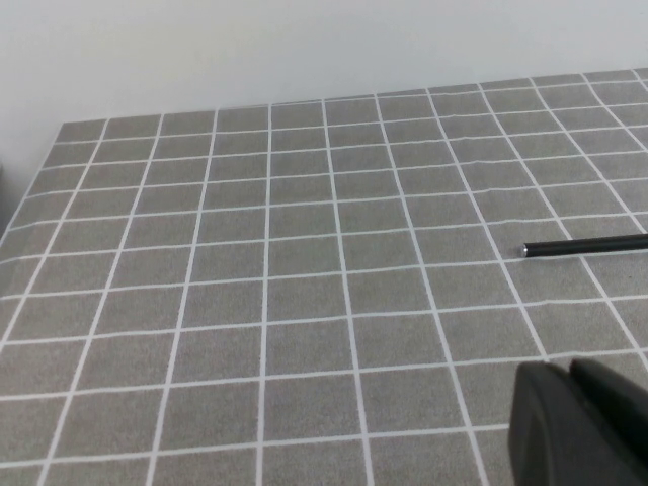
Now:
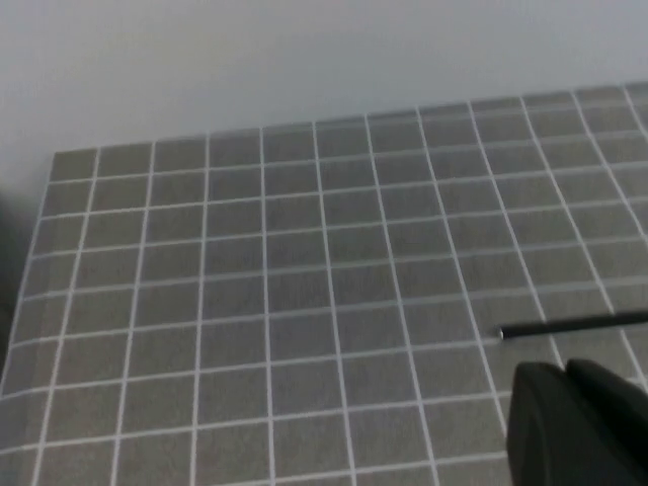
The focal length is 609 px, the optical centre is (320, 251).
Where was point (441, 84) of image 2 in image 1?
[451, 55]
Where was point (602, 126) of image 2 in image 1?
[615, 99]
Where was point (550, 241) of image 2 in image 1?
[571, 181]
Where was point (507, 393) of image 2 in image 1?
[534, 302]
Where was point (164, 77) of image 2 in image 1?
[176, 34]
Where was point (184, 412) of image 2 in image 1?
[168, 317]
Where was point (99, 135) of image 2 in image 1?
[108, 99]
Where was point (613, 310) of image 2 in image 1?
[644, 231]
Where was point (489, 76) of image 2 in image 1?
[499, 48]
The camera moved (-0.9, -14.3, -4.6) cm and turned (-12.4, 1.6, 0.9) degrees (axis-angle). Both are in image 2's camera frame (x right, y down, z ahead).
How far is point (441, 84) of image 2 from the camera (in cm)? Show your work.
In image 1: (451, 55)
Lens distortion: small
Corrected for the turn = (451, 55) rotated by (12.4, -1.6, -0.9) degrees = (441, -104)
Parallax in y = -104 - 84 = -188 px
Pixels from centre = -104 - 251 = -355 px
Depth = (focal length · move down - pixels from centre · move ahead) / parallax = (609 · (-14.3) - (-355) · (-4.6)) / (-188) = (-8708.7 - 1633) / (-188) = -10341.7 / (-188) = 55.0 cm
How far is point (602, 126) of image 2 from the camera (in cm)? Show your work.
In image 1: (615, 99)
Lens distortion: small
Corrected for the turn = (615, 99) rotated by (12.4, -1.6, -0.9) degrees = (614, -53)
Parallax in y = -53 - 126 = -179 px
Pixels from centre = -53 - 251 = -304 px
Depth = (focal length · move down - pixels from centre · move ahead) / parallax = (609 · (-14.3) - (-304) · (-4.6)) / (-179) = (-8708.7 - 1398.4) / (-179) = -10107.1 / (-179) = 56.5 cm
